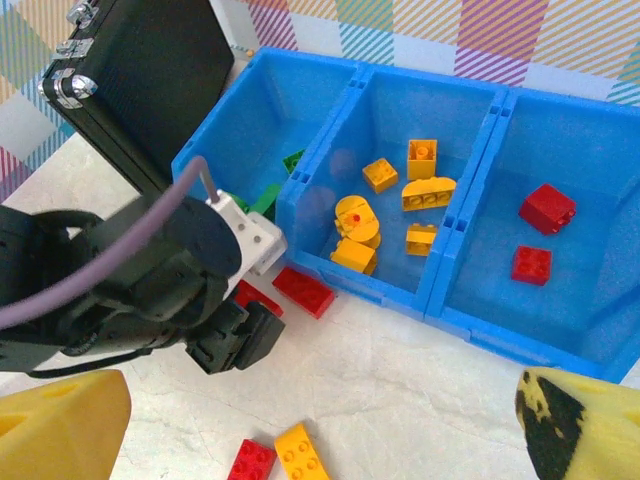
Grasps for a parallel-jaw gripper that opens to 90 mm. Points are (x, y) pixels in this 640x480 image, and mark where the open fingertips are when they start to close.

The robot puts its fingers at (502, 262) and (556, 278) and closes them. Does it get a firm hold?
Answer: Yes

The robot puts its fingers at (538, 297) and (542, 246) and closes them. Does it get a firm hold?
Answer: Yes

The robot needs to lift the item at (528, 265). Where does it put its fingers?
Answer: [[501, 261], [557, 275]]

